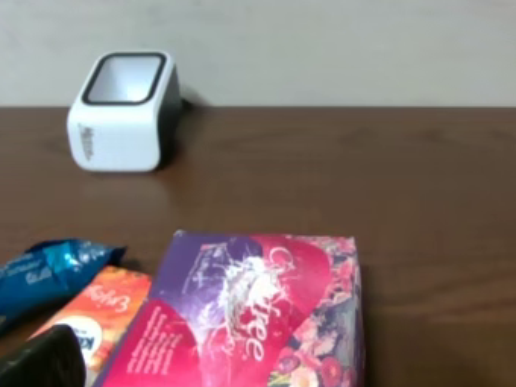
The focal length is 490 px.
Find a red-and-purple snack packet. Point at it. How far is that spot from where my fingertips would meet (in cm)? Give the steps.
Where the fingertips would meet: pixel (316, 361), depth ≈ 9.5 cm
Red-and-purple snack packet: pixel (232, 374), depth ≈ 21.9 cm
Forward = object depth − fingertip depth = 21.9 − 9.5 = 12.4 cm
Right of the fingertips ≈ -3.7 cm
Down from the fingertips ≈ 5.2 cm
Total distance = √(forward² + right² + down²) = √(12.4² + (-3.7)² + 5.2²) = 13.9 cm
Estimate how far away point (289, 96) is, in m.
0.594
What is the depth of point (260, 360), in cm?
22.4
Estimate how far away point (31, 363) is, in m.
0.080
